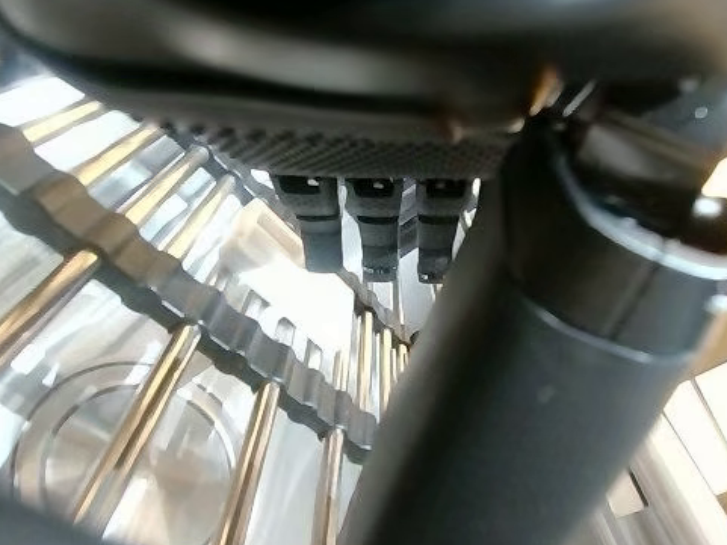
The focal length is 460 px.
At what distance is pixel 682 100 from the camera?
0.048 meters

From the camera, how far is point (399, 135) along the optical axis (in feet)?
0.202

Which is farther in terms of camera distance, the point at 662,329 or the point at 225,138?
the point at 225,138

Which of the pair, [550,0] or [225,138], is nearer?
[550,0]

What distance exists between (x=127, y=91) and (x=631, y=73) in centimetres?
5.4

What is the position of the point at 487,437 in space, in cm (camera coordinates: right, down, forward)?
(1.4, 1.9, 5.1)

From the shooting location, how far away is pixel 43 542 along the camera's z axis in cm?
5.1

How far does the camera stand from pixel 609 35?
4.5 cm

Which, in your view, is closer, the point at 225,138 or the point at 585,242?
the point at 585,242

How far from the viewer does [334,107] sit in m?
0.055

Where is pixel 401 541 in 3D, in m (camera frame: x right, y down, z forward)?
(0.005, 0.037, 0.060)

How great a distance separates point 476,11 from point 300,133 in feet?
0.093

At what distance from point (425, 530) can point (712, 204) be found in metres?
0.052

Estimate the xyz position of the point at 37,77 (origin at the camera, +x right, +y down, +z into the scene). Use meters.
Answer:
(-0.099, -0.059, 0.164)

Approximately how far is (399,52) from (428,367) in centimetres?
3.5

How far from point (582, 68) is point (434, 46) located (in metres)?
0.016

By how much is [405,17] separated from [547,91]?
0.059 ft

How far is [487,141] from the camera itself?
0.064 m

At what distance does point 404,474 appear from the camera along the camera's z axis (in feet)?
0.193

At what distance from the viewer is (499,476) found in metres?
0.051

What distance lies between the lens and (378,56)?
0.159 ft
